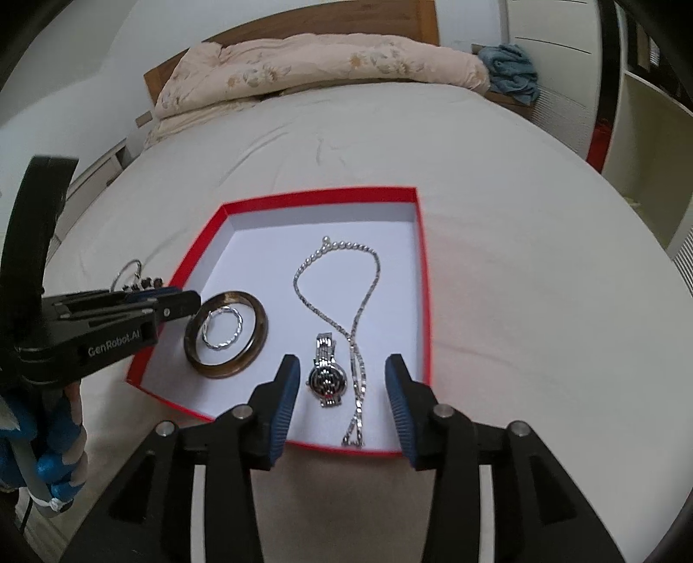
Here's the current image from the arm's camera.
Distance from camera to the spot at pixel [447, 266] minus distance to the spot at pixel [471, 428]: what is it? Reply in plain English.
My estimate is 13.9 cm.
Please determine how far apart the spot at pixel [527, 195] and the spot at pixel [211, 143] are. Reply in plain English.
My estimate is 76.8 cm.
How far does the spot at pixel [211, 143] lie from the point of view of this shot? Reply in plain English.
Its depth is about 61.3 cm.
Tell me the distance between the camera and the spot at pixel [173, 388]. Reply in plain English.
It's about 17.1 cm away.
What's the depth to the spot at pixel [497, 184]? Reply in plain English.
Maybe 27.8 cm.
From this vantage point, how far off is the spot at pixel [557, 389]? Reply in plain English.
12.7 cm, roughly.
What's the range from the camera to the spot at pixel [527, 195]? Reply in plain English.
The camera is 26.0 cm from the spot at pixel [527, 195].
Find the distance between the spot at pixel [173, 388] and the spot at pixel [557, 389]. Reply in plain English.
Somewhere around 28.4 cm.
